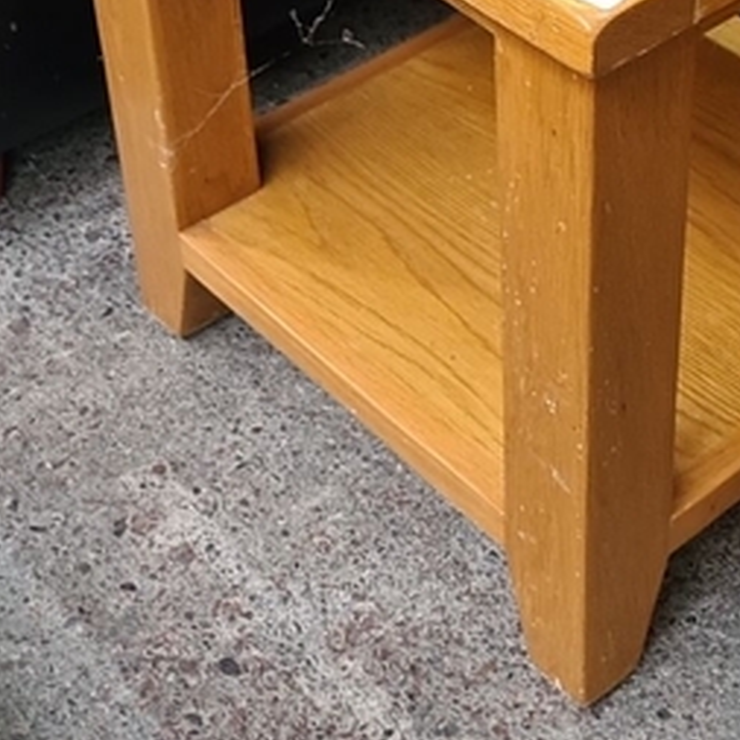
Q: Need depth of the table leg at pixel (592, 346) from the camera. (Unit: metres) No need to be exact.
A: 1.5 m
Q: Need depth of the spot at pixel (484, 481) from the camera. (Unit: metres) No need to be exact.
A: 1.7 m
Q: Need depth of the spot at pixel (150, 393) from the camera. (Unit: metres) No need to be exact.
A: 1.9 m
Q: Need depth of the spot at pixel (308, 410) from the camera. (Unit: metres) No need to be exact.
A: 1.9 m
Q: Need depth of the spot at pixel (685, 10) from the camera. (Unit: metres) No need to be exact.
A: 1.4 m
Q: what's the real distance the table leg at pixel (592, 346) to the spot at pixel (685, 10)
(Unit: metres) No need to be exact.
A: 0.2 m
